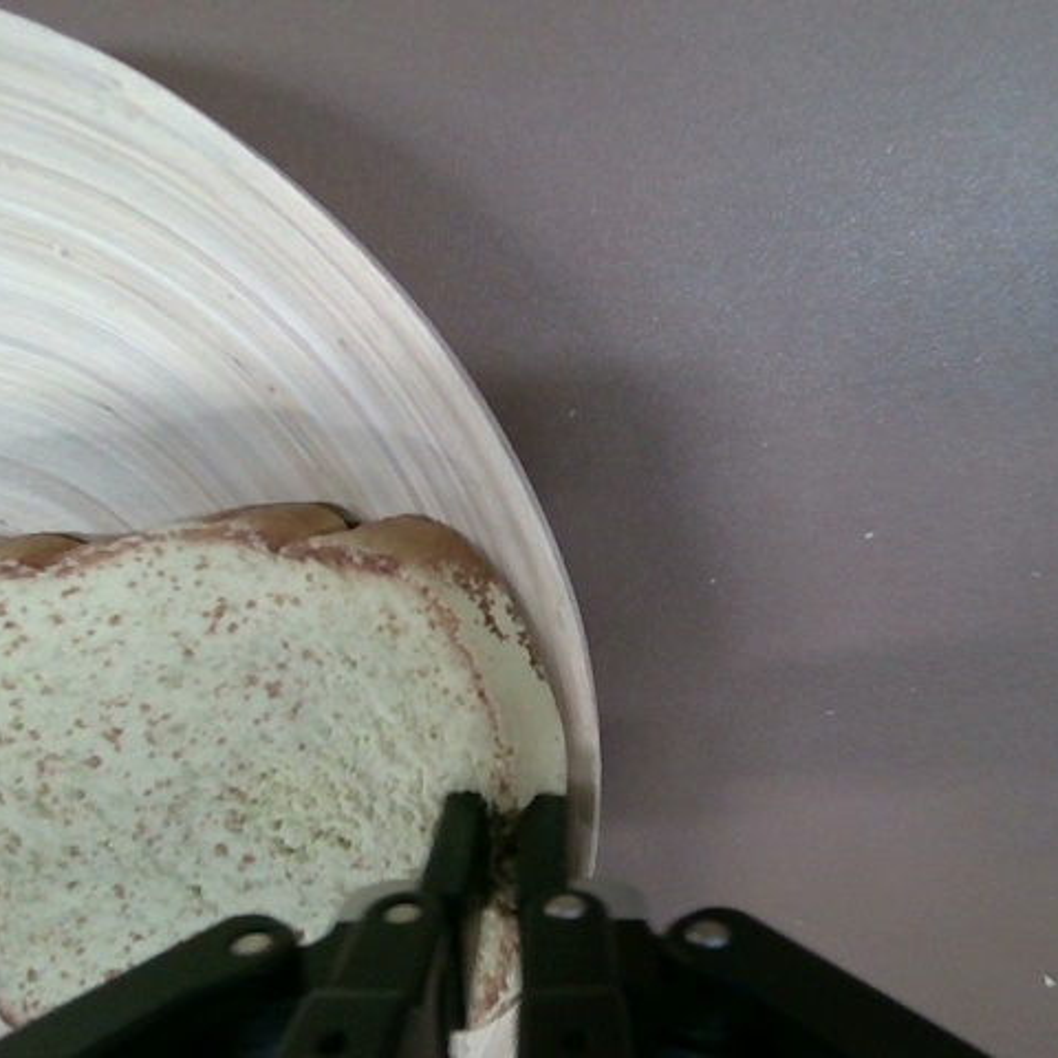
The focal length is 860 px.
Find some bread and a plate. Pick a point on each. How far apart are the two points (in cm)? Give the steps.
Bread: pixel (199, 721), depth ≈ 16.8 cm
Plate: pixel (117, 331), depth ≈ 17.3 cm
Difference in the image plane ≈ 8.1 cm
Depth difference = 17.3 − 16.8 = 0.5 cm
Straight-line distance = √(difference in the image plane² + depth difference²) = √(8.1² + 0.5²) = 8.1 cm
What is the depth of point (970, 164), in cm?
17.7
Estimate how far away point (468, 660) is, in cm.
15.1
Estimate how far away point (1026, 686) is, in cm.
19.8
